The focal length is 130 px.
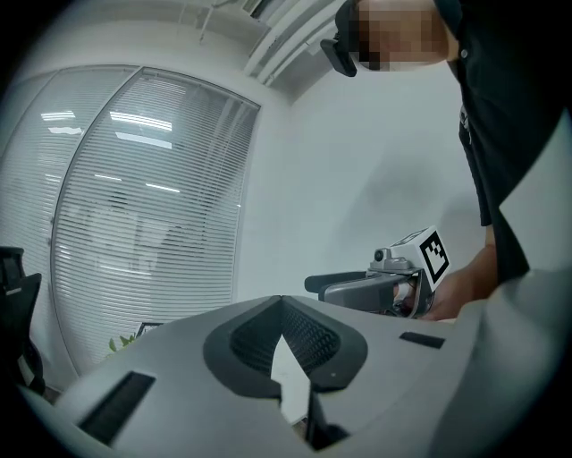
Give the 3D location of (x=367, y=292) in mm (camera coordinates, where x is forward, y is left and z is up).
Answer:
(110, -78, -60)

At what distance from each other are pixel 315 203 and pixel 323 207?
0.063 metres

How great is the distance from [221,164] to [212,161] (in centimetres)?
5.8

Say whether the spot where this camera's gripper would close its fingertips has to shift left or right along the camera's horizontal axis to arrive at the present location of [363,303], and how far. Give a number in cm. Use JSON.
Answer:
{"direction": "right", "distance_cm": 6.6}

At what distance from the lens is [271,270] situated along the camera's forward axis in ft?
2.812

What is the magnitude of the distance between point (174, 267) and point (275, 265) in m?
0.594

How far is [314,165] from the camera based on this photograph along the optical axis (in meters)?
0.780

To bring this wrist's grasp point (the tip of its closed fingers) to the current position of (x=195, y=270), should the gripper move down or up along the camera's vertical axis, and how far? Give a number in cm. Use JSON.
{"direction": "down", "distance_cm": 16.3}

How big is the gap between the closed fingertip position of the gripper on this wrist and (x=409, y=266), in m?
0.147

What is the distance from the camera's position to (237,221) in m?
0.790

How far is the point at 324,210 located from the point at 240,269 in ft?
1.868

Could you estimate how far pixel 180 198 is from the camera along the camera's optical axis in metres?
0.604

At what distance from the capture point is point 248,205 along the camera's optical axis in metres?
0.807

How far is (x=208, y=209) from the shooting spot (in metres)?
0.696

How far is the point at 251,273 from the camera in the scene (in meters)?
0.773

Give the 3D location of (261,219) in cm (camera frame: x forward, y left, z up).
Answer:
(85.5, 15.9, 6.6)

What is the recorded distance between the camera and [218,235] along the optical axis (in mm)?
720

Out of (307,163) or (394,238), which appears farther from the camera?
(307,163)

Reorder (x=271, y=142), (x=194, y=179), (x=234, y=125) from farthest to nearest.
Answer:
(x=271, y=142)
(x=234, y=125)
(x=194, y=179)

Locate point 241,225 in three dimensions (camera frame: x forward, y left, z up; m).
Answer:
(0.779, 0.265, 0.024)

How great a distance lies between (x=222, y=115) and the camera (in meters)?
0.753

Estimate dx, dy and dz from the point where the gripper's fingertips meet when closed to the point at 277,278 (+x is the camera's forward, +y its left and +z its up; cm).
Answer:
(75.3, 6.6, -27.1)

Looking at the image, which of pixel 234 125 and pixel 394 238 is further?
pixel 234 125

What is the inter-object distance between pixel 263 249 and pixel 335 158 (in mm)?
685

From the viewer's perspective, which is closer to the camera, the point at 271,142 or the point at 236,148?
the point at 236,148

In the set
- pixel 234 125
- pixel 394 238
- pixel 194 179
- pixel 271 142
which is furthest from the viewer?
pixel 271 142

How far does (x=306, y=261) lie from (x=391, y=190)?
1.733ft
